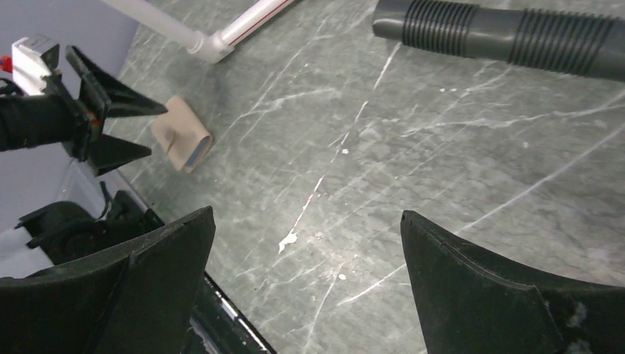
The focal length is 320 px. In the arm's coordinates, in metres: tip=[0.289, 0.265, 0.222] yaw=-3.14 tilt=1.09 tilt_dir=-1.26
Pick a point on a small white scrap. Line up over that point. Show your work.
Small white scrap: at (290, 240)
Where the gripper would land: (414, 217)
Error right in the image: about -0.153 m
Error up in the image: about -0.028 m
Image right, in the arm's axes = (cos(yaw), sin(yaw)) = (cos(-3.14), sin(-3.14)) = (-1.000, -0.002)
Image up, in the arm's axes = (-sin(yaw), cos(yaw)) = (0.002, -1.000)
Move = error right * image right + error up * image up = -0.153 * (-1.000, -0.002) + (-0.028) * (0.002, -1.000) = (0.153, 0.028) m
New position = tip + move = (0.289, 0.265) + (0.153, 0.028) = (0.442, 0.293) m
Distance to move = sqrt(0.153^2 + 0.028^2) = 0.156 m
Already lined up (within 0.02 m)? 0.156 >= 0.02, so no
